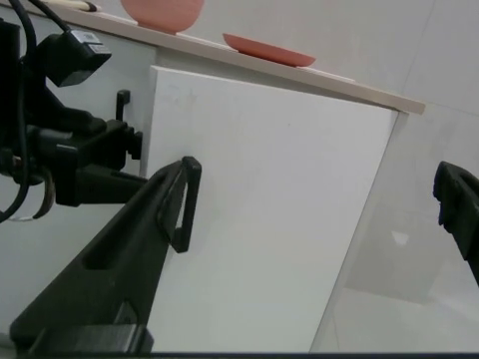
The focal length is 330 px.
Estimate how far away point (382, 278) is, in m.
1.342
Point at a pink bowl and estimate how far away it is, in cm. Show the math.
Position in the image: (168, 16)
Opposite edges: (131, 16), (198, 16)
Span in pixels = 198 - 131 = 67 px
Real span ≈ 10.7 cm
Distance = focal length × real span / span in pixels = 330 × 10.7 / 67 = 52.7 cm
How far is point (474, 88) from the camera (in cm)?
106.7
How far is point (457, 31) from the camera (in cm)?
100.8
